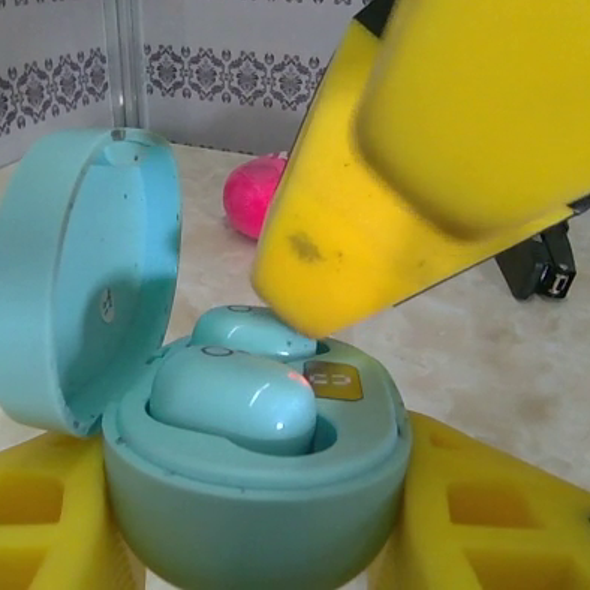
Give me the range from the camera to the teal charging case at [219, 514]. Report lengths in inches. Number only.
2.4
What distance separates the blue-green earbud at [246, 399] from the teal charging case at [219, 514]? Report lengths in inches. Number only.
0.5
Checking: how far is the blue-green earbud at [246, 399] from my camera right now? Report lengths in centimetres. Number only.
6.8
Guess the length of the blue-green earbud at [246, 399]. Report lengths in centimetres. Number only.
2.1
